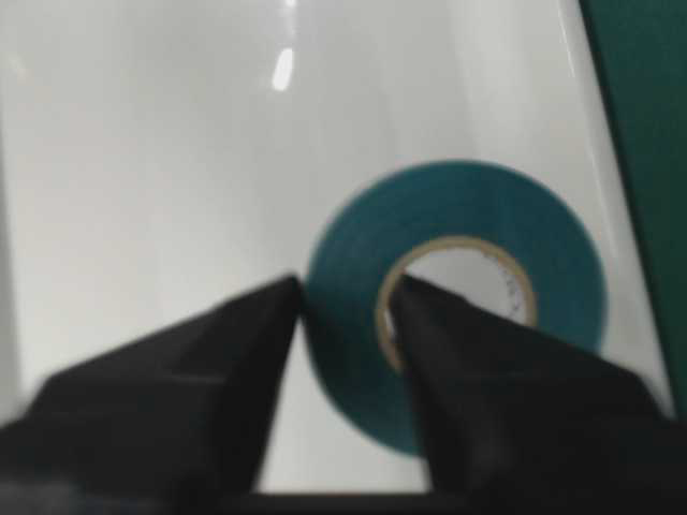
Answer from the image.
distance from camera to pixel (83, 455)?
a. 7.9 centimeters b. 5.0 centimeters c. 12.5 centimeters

a

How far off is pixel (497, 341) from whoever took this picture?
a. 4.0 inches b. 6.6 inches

a

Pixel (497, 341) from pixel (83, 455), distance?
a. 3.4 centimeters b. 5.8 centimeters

b

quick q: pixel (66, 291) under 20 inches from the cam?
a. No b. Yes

b

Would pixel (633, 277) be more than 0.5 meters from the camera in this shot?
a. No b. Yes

a

